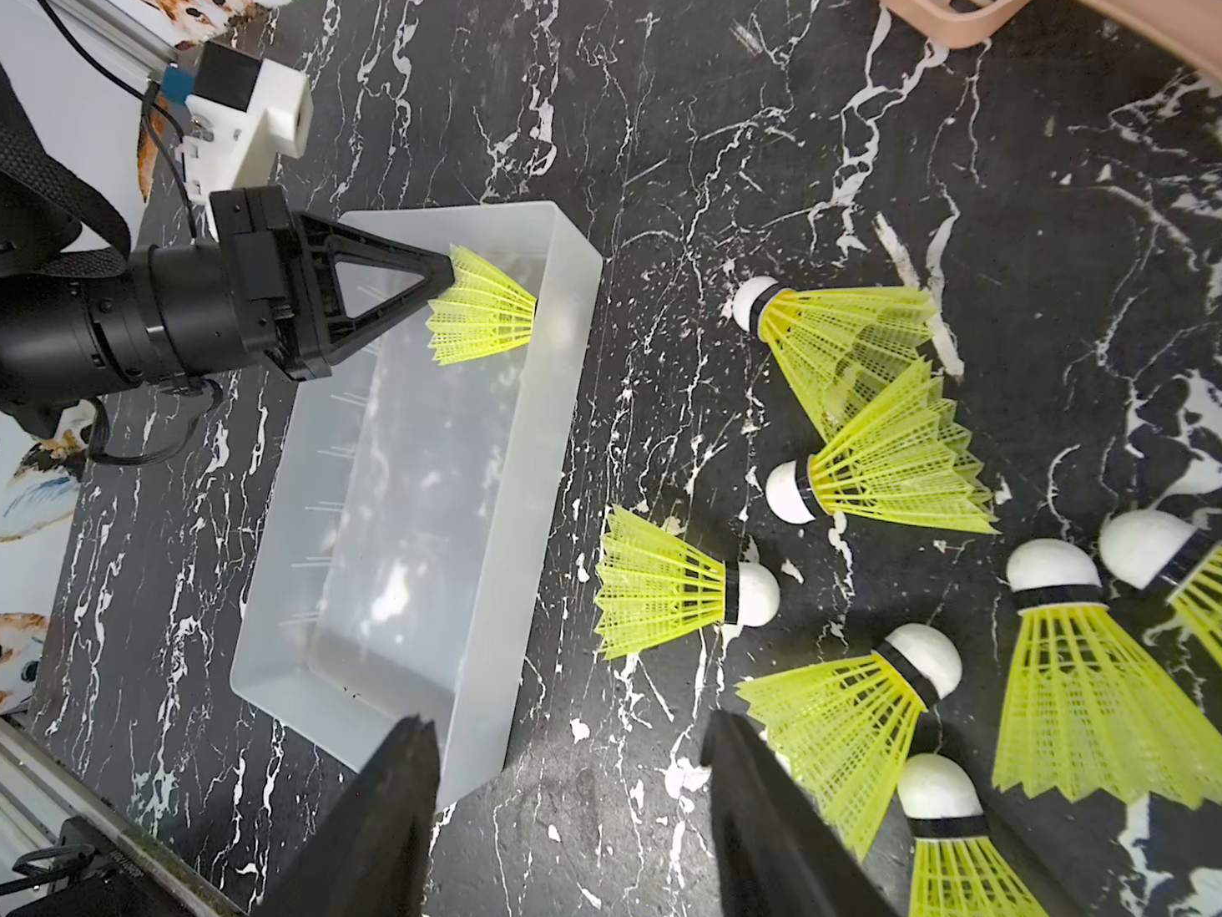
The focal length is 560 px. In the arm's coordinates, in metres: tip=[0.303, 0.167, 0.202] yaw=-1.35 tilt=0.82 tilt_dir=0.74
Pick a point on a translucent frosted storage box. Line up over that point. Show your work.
Translucent frosted storage box: at (540, 453)
Going straight down, the gripper lands at: (770, 630)
Offset right in the picture ≈ -0.109 m
Offset up in the picture ≈ 0.083 m
Picture right, in the arm's axes = (cos(yaw), sin(yaw)) = (cos(-1.35), sin(-1.35)) = (0.219, -0.976)
Picture up, in the arm's axes = (-sin(yaw), cos(yaw)) = (0.976, 0.219)
Move = offset right × picture right + offset up × picture up = -0.109 × (0.219, -0.976) + 0.083 × (0.976, 0.219) = (0.057, 0.125) m
Target = tip + move = (0.303, 0.167) + (0.057, 0.125) = (0.360, 0.292) m
Distance to move = √(0.057² + 0.125²) = 0.137 m
Lined up already (within 0.02 m)? 0.137 ≥ 0.02, so no
